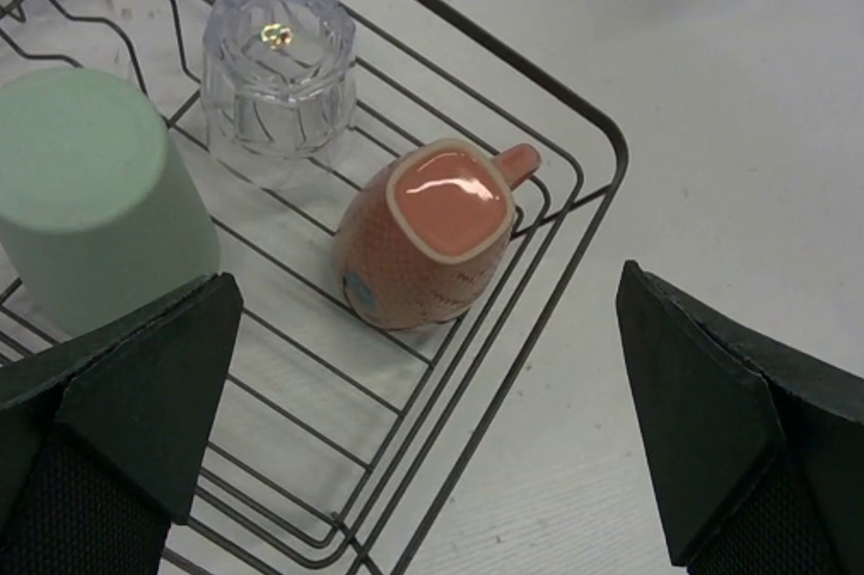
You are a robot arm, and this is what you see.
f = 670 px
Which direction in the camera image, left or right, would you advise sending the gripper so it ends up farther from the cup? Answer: Right.
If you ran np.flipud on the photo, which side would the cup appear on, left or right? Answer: Left.
